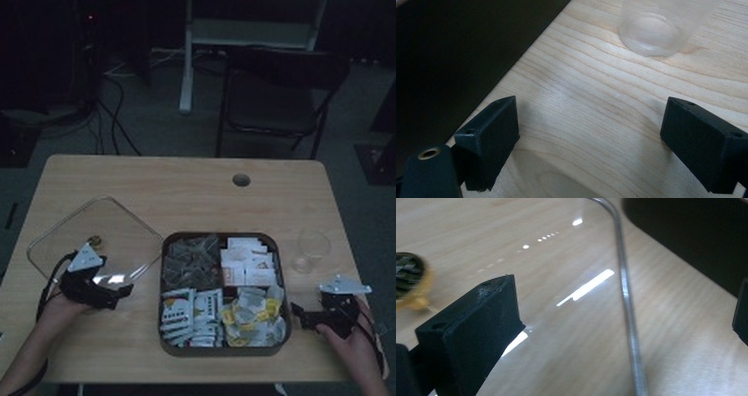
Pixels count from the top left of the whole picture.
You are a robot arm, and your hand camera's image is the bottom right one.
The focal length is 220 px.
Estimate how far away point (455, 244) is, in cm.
16.2
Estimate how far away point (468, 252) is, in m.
0.159
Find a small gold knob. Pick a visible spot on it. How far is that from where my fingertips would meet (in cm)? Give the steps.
Where the fingertips would meet: pixel (623, 291), depth ≈ 11.4 cm
Small gold knob: pixel (406, 279), depth ≈ 10.5 cm
Forward = object depth - fingertip depth = 10.5 - 11.4 = -0.9 cm
Right of the fingertips ≈ -10.5 cm
Down from the fingertips ≈ -0.6 cm
Total distance = √(forward² + right² + down²) = √((-0.9)² + (-10.5)² + (-0.6)²) = 10.6 cm
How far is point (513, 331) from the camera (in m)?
0.082
